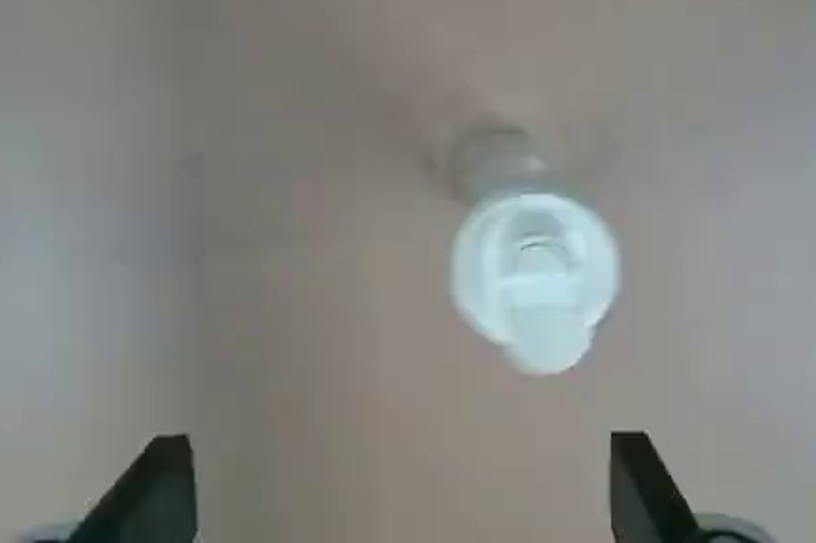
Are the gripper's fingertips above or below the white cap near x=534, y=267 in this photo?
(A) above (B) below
(B) below
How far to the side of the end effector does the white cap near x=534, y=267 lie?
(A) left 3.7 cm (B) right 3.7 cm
(B) right 3.7 cm
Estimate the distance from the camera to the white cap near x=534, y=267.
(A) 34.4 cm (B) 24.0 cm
(B) 24.0 cm
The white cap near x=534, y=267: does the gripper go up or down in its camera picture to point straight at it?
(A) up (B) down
(A) up
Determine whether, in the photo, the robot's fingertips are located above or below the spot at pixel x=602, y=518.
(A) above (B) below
(A) above
